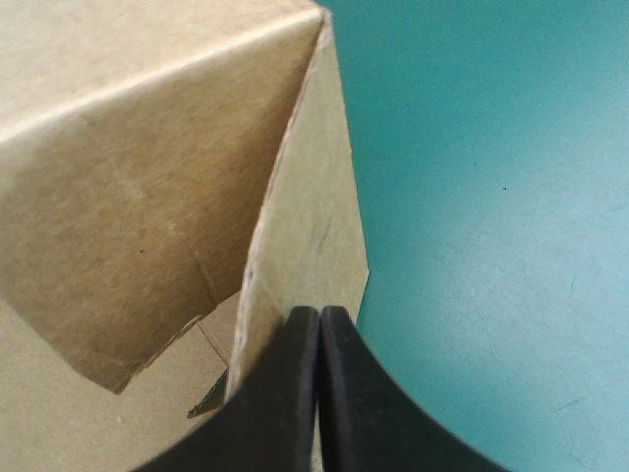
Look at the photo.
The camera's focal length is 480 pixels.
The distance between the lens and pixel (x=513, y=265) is 0.258 m.
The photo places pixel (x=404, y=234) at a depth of 0.280 m.
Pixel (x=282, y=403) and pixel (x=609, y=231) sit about 0.236 m from each other.
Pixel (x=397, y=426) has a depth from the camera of 0.071 m.
